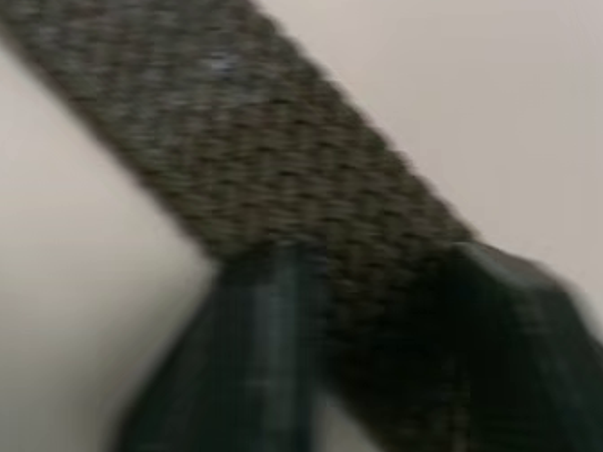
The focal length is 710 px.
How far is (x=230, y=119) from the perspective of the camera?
9.5 cm

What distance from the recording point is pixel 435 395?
9.3 centimetres

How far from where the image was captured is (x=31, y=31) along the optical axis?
9.1 cm

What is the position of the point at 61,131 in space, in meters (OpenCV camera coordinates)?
(-0.033, -0.013, 0.098)

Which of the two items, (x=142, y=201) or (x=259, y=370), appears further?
(x=142, y=201)

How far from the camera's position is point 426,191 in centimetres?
9.8

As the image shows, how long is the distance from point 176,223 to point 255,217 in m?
0.012

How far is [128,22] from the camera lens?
0.093 m

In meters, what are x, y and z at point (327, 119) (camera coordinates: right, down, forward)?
(0.003, -0.014, 0.097)

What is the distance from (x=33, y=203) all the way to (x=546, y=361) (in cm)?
6.8

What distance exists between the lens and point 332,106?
97 mm

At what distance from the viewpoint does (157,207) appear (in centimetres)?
9.8

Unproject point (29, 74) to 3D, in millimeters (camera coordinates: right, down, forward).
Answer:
(-37, -21, 98)

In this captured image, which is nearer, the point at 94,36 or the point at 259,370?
the point at 259,370

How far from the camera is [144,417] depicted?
6.4 centimetres

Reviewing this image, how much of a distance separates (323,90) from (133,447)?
55mm

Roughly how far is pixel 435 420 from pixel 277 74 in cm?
5.1

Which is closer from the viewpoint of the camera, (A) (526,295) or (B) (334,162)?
(A) (526,295)

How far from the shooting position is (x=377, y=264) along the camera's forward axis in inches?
3.75

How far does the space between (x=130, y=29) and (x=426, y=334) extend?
0.056 meters
